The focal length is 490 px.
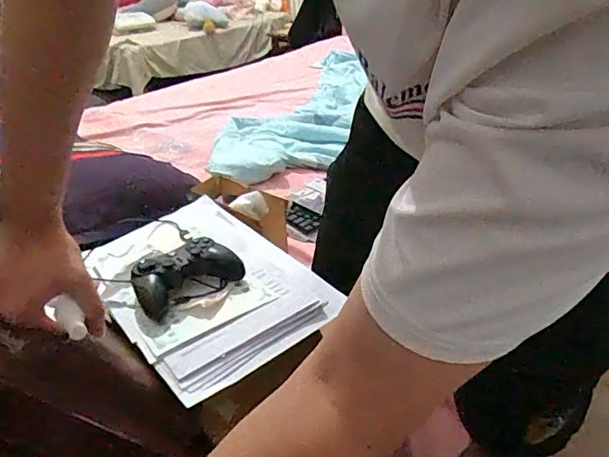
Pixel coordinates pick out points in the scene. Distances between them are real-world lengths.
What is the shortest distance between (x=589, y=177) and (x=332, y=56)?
6.912 ft

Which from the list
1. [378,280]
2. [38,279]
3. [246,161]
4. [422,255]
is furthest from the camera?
[246,161]

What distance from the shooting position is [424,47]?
228 millimetres

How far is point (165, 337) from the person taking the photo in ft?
2.043

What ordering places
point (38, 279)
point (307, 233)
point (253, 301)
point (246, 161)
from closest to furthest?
point (38, 279), point (253, 301), point (307, 233), point (246, 161)

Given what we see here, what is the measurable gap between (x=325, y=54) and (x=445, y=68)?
2.079 metres

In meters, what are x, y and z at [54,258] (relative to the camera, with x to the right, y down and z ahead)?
(-0.230, 0.028, 0.454)

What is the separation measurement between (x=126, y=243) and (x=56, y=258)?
36.8cm

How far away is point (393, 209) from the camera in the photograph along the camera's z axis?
263 millimetres

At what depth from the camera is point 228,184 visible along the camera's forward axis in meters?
1.066

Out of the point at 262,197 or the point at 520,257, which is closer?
the point at 520,257

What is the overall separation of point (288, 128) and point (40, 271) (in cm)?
126.0

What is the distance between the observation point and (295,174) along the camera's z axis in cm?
141.8

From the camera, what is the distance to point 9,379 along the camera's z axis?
499mm

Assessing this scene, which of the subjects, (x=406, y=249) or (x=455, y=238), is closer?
(x=455, y=238)

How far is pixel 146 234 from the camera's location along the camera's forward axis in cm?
83.0

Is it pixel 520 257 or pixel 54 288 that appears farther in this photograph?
pixel 54 288

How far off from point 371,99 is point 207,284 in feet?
1.096

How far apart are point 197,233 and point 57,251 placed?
366 mm

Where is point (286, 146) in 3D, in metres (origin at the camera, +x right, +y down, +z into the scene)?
(-0.054, -0.251, 1.510)

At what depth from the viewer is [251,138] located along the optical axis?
162.4cm

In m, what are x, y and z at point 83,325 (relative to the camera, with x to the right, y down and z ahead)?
(-0.193, 0.085, 0.431)

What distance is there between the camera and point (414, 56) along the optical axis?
0.235 m
